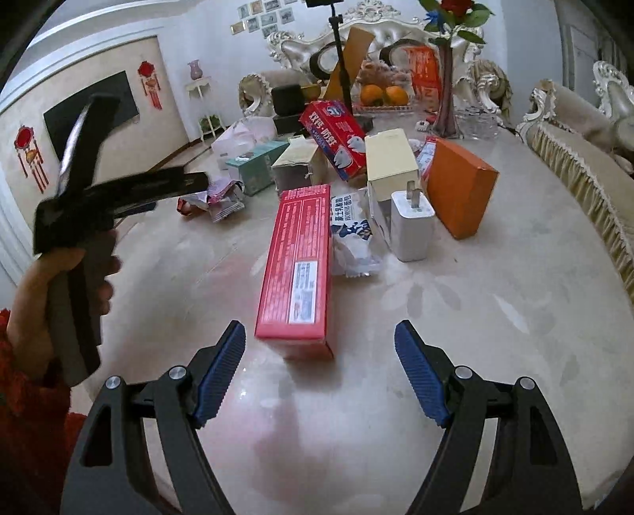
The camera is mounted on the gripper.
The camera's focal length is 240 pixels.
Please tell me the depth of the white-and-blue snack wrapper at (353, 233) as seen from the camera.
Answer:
19.0 cm
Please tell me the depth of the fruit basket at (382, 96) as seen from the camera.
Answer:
53.2 cm
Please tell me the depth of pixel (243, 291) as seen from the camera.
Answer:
19.2 cm
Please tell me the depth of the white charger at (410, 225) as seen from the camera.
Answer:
16.2 cm
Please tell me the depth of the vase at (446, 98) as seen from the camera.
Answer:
34.7 cm
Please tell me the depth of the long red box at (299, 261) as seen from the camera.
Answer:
12.6 cm
